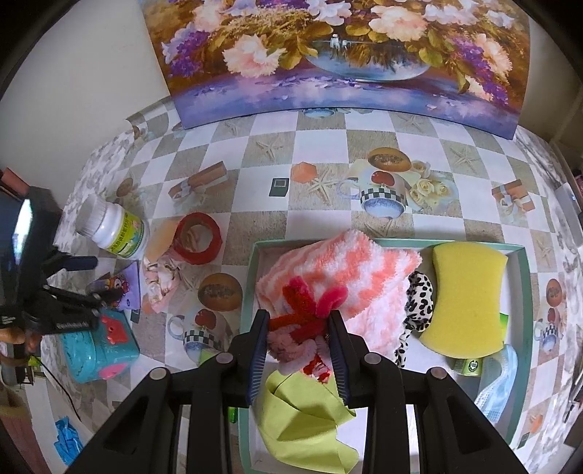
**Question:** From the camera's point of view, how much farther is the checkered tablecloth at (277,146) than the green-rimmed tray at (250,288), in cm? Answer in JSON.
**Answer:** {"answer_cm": 7.7}

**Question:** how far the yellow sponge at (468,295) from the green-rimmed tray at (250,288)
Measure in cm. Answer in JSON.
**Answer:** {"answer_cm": 18.7}

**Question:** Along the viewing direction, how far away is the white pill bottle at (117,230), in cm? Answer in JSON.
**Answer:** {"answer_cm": 20.3}

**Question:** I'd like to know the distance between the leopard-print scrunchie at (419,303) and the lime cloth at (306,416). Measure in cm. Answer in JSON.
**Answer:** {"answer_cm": 13.9}

